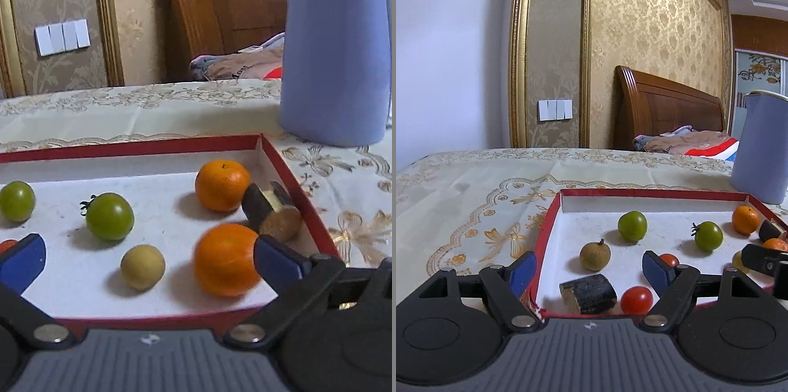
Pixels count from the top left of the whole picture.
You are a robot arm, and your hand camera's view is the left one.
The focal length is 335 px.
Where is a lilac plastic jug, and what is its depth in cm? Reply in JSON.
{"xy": [334, 51], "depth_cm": 31.3}
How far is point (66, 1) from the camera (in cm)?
94.0
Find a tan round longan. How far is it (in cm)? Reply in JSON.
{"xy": [142, 267], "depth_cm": 18.6}
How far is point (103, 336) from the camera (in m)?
0.057
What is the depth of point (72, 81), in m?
1.040
